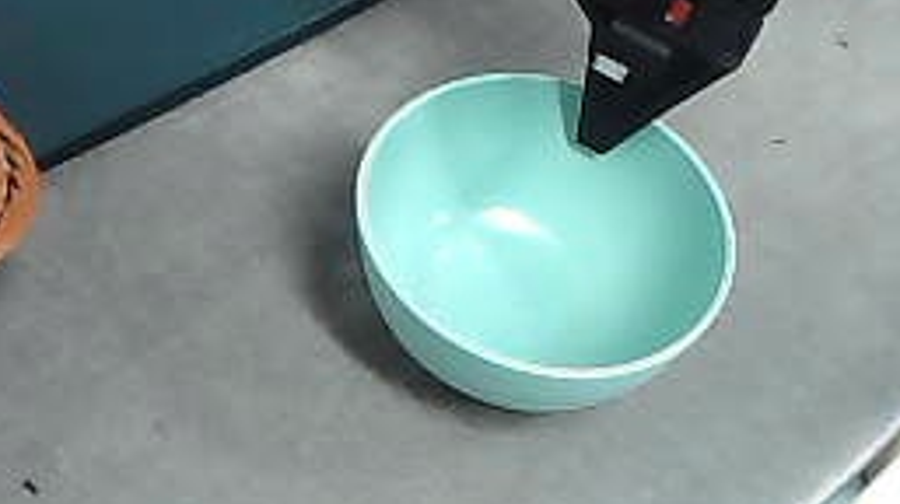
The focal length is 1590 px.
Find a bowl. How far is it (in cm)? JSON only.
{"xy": [548, 271], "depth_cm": 54.1}
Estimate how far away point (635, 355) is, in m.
0.509
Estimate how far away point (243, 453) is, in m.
0.487
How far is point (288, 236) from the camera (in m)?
0.546
